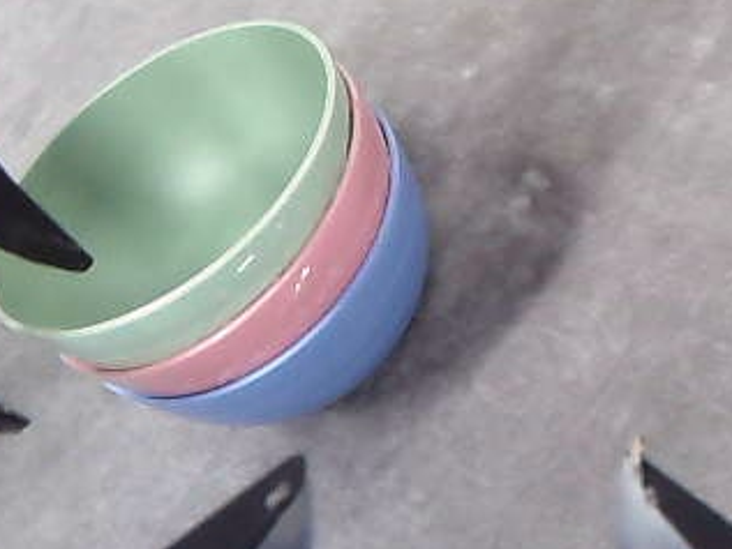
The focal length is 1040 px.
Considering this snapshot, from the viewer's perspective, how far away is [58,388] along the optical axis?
1.746 feet

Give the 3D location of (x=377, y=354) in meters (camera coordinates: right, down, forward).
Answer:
(0.004, 0.029, 0.384)

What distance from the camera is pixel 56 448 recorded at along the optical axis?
20.05 inches

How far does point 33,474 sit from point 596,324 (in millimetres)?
283

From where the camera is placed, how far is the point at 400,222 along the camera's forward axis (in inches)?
14.54

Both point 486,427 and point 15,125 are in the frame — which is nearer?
point 486,427

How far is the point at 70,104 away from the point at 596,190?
391mm

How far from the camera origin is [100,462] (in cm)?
48.9

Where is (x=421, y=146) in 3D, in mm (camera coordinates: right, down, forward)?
(26, -60, 488)

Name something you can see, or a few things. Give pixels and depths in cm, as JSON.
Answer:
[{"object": "blue bowl", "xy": [347, 344], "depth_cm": 36.6}, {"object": "green bowl", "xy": [172, 160], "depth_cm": 45.4}]

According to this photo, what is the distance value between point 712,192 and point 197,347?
0.650 ft

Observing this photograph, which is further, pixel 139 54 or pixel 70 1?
pixel 70 1

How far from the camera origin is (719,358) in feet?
1.14

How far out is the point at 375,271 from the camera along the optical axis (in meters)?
0.36

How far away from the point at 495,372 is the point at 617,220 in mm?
77

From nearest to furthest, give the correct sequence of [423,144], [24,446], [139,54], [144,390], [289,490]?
[289,490] < [144,390] < [423,144] < [24,446] < [139,54]

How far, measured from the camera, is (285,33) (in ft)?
1.28

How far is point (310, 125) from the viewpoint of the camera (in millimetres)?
429
